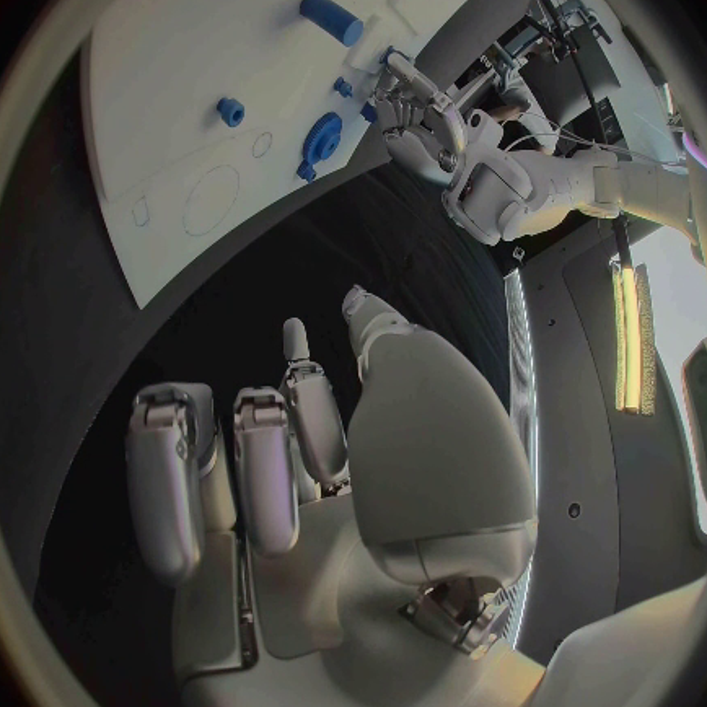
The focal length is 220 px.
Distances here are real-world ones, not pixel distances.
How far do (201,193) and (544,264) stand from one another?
2.909 metres

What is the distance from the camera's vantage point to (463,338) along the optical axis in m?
1.229

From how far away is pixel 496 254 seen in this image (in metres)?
2.388

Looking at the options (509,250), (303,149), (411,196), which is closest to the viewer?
(303,149)

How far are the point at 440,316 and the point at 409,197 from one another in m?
0.765

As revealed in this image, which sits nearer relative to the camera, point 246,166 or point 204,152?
point 204,152

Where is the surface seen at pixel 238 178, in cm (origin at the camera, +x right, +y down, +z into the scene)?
(-10.9, -13.4, 16.9)

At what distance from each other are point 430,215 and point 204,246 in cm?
168.4

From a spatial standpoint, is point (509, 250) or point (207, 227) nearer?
point (207, 227)

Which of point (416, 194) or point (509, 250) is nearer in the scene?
point (416, 194)

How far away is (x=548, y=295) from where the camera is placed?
5.250ft

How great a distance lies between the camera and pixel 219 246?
238 mm

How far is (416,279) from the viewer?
3.537 feet

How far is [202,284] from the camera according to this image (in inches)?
9.90

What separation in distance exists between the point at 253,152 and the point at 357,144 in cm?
25.5

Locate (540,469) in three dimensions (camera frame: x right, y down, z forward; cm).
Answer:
(113.2, 55.4, 96.6)

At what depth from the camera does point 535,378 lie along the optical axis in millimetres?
1341

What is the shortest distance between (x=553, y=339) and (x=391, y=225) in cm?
149.8

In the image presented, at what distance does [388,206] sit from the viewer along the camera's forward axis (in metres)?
1.147

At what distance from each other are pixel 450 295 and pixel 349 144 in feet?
3.750

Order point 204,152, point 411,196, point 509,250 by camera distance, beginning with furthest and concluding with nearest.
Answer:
point 509,250 → point 411,196 → point 204,152

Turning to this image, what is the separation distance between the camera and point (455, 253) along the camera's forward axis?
156.0 cm

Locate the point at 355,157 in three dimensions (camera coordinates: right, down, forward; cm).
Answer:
(0.4, -33.4, 40.0)
